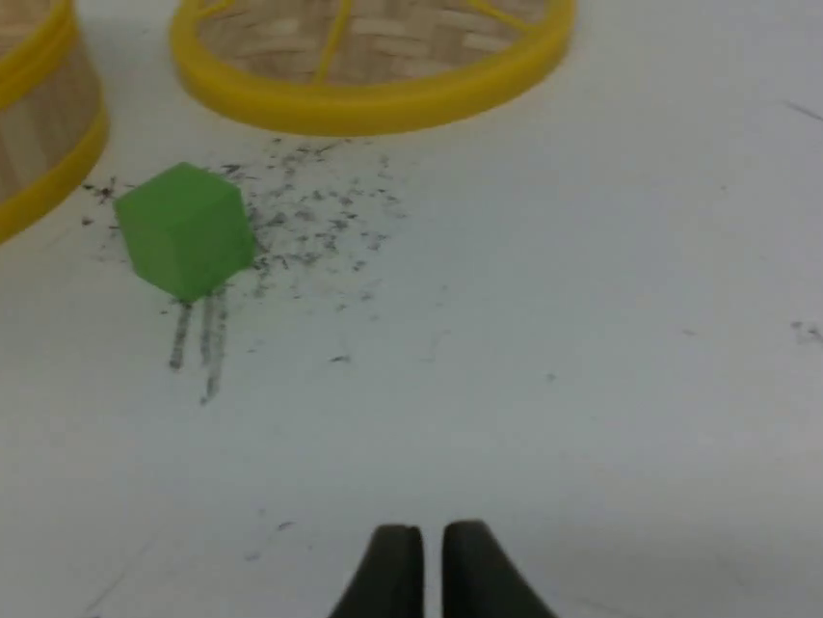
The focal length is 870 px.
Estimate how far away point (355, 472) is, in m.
0.27
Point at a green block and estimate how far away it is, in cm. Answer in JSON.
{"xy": [183, 220], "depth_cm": 31.1}
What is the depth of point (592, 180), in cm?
37.3
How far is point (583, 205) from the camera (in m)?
0.36
